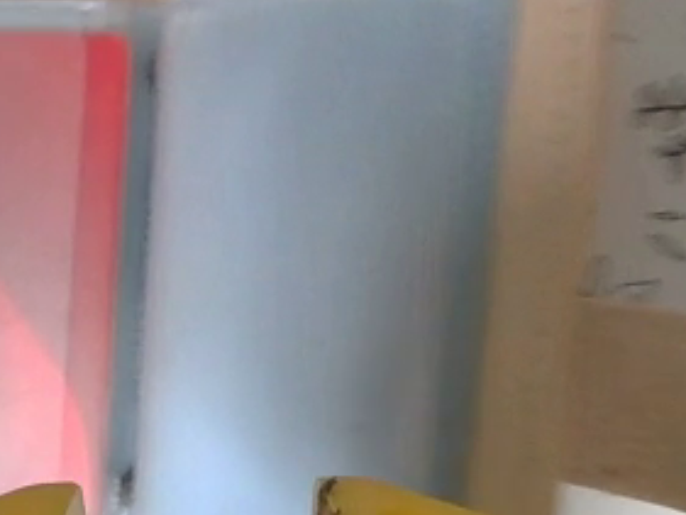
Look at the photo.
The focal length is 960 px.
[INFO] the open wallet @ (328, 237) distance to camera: 12.4 cm
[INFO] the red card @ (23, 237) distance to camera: 15.8 cm
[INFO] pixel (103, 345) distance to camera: 15.7 cm
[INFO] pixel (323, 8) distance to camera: 12.2 cm
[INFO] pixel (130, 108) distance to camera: 15.2 cm
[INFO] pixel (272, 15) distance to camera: 12.7 cm
